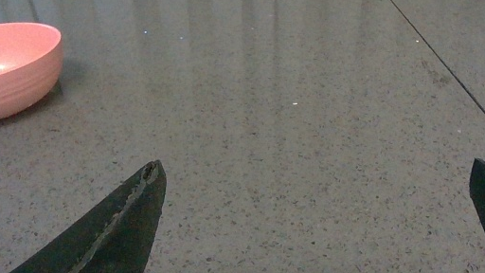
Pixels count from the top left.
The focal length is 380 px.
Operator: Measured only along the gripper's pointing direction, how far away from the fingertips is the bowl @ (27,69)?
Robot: About 20.0 centimetres.
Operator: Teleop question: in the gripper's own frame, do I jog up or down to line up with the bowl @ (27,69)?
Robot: Down.
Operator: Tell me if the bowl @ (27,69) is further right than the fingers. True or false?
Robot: false
